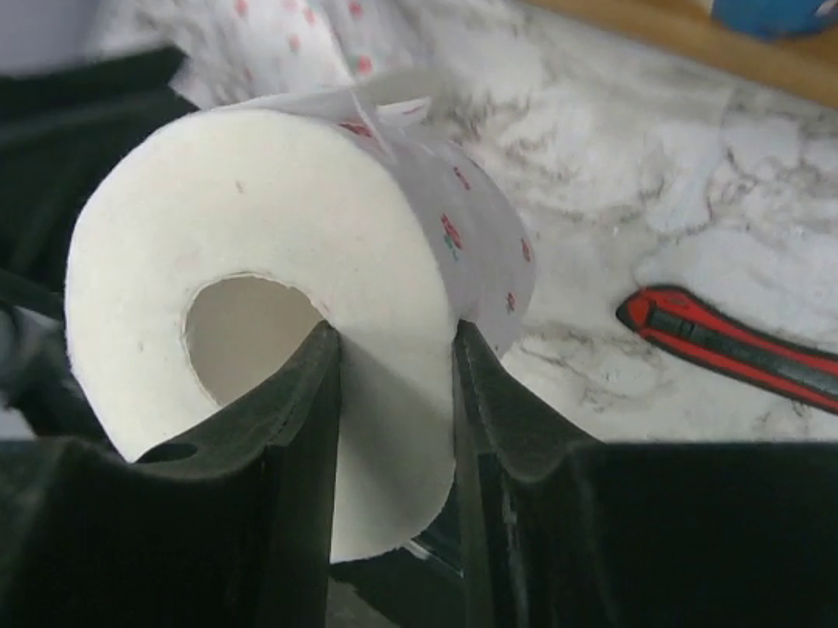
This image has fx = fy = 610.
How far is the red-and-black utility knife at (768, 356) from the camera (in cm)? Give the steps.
Real span ≈ 3.1 cm
Endpoints: (756, 385), (777, 337)
Span in pixels = √((777 − 756)² + (385 − 337)²) = 52 px
Distance from the camera = focal length × real span ÷ span in pixels = 610 × 3.1 ÷ 52 = 36.4 cm
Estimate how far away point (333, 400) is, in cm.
10.8
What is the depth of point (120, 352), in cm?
15.3
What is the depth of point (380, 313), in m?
0.14
